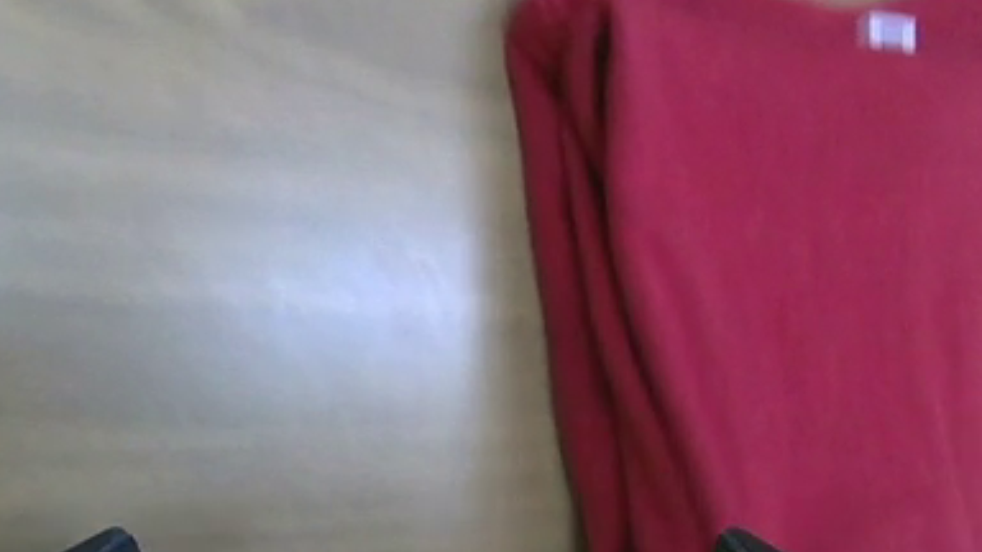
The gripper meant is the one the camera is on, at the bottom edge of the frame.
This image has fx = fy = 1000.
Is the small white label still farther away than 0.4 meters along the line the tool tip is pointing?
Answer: nope
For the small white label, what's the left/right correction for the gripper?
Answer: From here, 0.14 meters to the right.
